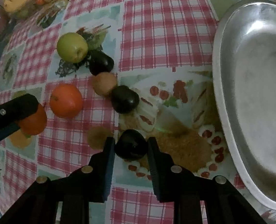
Distance, the dark plum at <131, 144> to the point at <216, 179>?
A) 32 mm
B) 15 mm
C) 7 mm
D) 69 mm
D
If I drew a straight line from the point at <49, 77> to the point at <45, 181>, how long would it be?
A) 112 mm
B) 464 mm
C) 179 mm
D) 288 mm
C
depth check: the point at <116, 174> vs the dark plum at <131, 144>, which is farther
A) the point at <116, 174>
B) the dark plum at <131, 144>
A
Could you estimate how much farther the point at <15, 28> is from the camera than the point at <45, 181>?
A) 230 mm
B) 134 mm
C) 395 mm
D) 677 mm
A
How much distance separates the camera from the point at <25, 143>?
A) 185 mm
B) 401 mm
A
How far away from the viewer does the point at <216, 179> sit?
A) 70 mm
B) 38 mm
A
Please compare the point at <228, 26> and the point at <49, 77> and say which is nearer to the camera.
A) the point at <228, 26>
B) the point at <49, 77>
A
